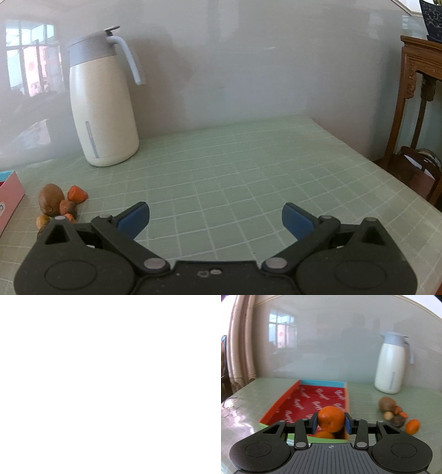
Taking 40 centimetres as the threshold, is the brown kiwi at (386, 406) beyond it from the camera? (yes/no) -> No
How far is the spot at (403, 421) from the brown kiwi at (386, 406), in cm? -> 7.1 centimetres
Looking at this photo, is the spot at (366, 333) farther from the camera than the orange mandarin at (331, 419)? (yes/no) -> Yes
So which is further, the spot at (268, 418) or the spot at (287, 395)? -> The spot at (287, 395)
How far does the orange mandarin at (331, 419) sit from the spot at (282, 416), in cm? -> 18.3 centimetres
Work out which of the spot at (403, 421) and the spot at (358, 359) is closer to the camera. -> The spot at (403, 421)
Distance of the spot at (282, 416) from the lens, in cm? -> 24.5 centimetres
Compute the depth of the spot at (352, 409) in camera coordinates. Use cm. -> 30.8 centimetres
